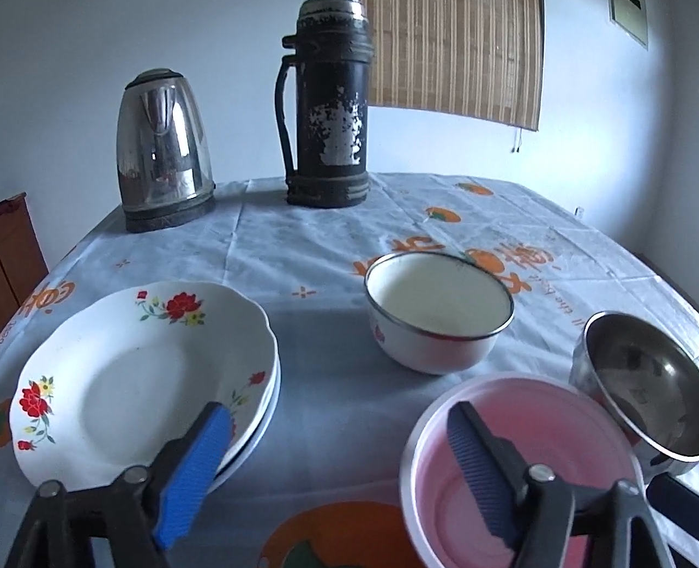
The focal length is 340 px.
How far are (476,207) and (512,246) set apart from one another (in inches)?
6.06

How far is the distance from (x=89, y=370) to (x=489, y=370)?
0.286 meters

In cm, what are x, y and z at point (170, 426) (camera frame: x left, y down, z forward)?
(9.8, 7.6, 15.2)

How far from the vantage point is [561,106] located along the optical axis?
1681mm

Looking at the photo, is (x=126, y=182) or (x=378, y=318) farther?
(x=126, y=182)

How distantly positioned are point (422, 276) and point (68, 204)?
2.224 meters

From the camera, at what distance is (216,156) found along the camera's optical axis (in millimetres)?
1578

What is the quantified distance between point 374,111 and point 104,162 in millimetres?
1537

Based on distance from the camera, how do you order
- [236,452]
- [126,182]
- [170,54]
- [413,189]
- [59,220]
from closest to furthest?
[236,452] → [126,182] → [413,189] → [170,54] → [59,220]

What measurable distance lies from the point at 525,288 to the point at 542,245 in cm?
16.1

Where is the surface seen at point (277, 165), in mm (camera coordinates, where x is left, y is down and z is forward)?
(374, -635, 1675)

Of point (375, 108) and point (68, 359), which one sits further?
point (375, 108)

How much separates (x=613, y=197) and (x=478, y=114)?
149.8 cm

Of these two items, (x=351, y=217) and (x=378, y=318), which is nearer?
(x=378, y=318)

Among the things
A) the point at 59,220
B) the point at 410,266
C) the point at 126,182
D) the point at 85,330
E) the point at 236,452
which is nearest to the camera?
the point at 236,452

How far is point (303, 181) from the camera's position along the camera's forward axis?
18.96 inches

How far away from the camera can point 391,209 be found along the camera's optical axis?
500mm

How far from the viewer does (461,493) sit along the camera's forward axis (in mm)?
140

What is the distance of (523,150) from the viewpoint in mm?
1836

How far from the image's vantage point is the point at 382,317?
7.84 inches

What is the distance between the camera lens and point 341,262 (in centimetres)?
34.5

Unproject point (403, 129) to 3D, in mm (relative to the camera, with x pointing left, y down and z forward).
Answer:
(-301, -867, 1708)

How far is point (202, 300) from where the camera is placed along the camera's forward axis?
21.9cm
